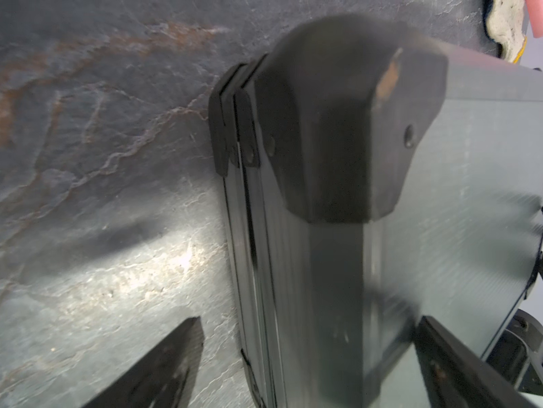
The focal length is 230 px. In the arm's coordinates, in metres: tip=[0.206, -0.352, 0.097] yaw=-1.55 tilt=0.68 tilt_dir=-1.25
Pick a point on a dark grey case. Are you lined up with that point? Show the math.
Dark grey case: pixel (410, 105)
Where the gripper would land if lowered vertically: (233, 254)
Gap right in the picture ≈ 0.012 m
Gap up in the picture ≈ 0.080 m
Picture right, in the arm's axes = (cos(yaw), sin(yaw)) = (cos(-1.55), sin(-1.55)) = (0.021, -1.000)
Picture up, in the arm's axes = (-sin(yaw), cos(yaw)) = (1.000, 0.021)
Move = gap right × picture right + gap up × picture up = 0.012 × (0.021, -1.000) + 0.080 × (1.000, 0.021) = (0.080, -0.010) m
Goal = tip + move = (0.206, -0.352) + (0.080, -0.010) = (0.286, -0.362) m
Length of the move = √(0.080² + (-0.010)²) = 0.081 m
Lined up (within 0.02 m)? 0.081 ≥ 0.02, so no
